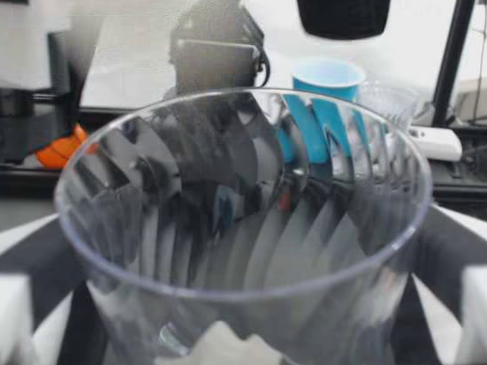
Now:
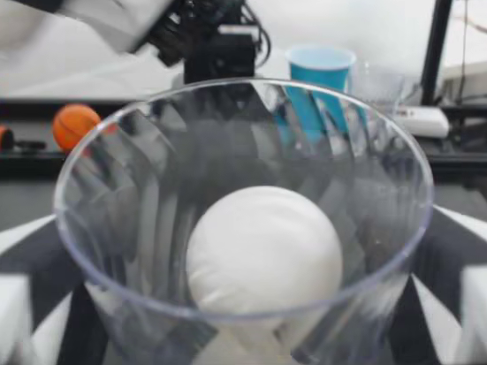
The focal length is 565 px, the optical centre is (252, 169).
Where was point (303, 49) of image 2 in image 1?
[309, 63]
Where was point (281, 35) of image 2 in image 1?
[285, 43]
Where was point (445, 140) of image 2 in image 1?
[457, 165]
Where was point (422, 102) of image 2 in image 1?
[434, 123]
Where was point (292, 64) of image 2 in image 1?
[296, 81]
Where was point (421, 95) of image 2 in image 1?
[432, 114]
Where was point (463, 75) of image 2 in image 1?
[479, 89]
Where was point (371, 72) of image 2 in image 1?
[381, 89]
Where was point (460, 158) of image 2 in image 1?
[474, 188]
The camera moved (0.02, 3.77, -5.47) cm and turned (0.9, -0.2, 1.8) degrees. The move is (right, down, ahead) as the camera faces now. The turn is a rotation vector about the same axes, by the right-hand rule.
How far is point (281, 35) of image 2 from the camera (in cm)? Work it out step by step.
In image 1: (285, 43)
Lens distortion: small
With the camera's turn undone = (285, 43) rotated by (-0.9, 0.2, -1.8) degrees = (283, 51)
Shift in y = 51 − 35 = 16 px
Pixels from centre = 51 − 169 = -118 px
Depth = (focal length × move down − pixels from centre × move ahead) / shift = (565 × 3.77 − (-118) × (-5.47)) / 16 = (2130.05 − 645.46) / 16 = 1484.59 / 16 = 92.8 cm
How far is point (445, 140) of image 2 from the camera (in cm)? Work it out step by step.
In image 1: (457, 165)
Lens distortion: small
With the camera's turn undone = (457, 165) rotated by (-0.9, 0.2, -1.8) degrees = (459, 167)
Shift in y = 167 − 140 = 27 px
Pixels from centre = 167 − 169 = -2 px
Depth = (focal length × move down − pixels from centre × move ahead) / shift = (565 × 3.77 − (-2) × (-5.47)) / 27 = (2130.05 − 10.94) / 27 = 2119.11 / 27 = 78.5 cm
